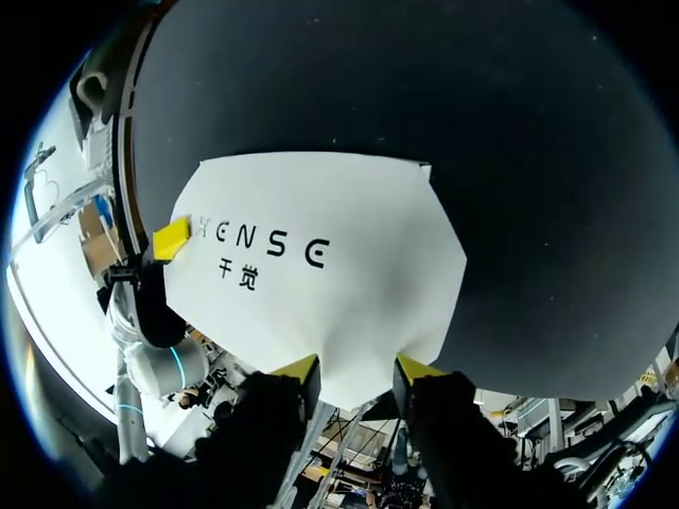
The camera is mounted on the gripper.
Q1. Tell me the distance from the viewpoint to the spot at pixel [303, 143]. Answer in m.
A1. The spot at pixel [303, 143] sits about 0.159 m away.

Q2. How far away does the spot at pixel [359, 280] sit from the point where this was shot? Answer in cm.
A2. Maybe 12.8 cm.

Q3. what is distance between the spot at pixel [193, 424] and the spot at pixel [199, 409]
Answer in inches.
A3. 19.9 in or so.

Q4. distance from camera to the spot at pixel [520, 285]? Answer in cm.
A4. Roughly 14.5 cm from the viewpoint.

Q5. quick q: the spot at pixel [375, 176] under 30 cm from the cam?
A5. yes

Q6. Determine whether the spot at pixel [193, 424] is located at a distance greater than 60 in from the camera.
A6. yes

